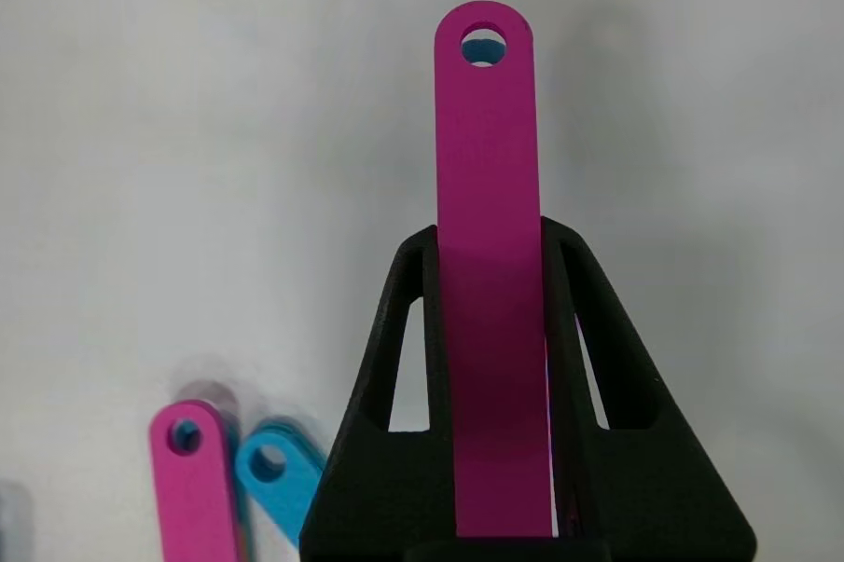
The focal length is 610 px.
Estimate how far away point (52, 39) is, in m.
0.170
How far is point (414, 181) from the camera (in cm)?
16.4
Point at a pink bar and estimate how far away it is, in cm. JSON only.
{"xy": [194, 475], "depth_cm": 15.6}
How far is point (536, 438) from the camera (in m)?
0.117
